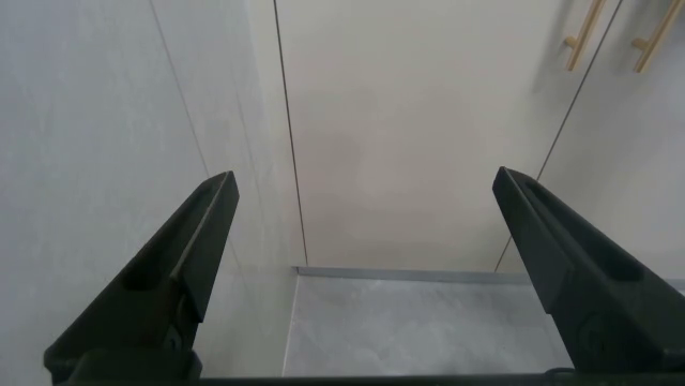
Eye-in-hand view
Quick one: depth of the spot at pixel (242, 18) (cm)? Number only.
39.5
Quick one: depth of the spot at pixel (124, 234) (cm)? Number only.
21.0
Quick one: depth of the spot at pixel (541, 29) (cm)? Number only.
42.2
Quick one: depth of the spot at pixel (201, 130) (cm)? Number only.
30.5
Quick one: depth of the spot at pixel (544, 175) (cm)? Number only.
57.5
Quick one: depth of the spot at pixel (376, 128) (cm)? Number only.
52.3
I want to know how far the spot at pixel (124, 234) is from the spot at pixel (201, 130). (in cm) Number only.
12.5
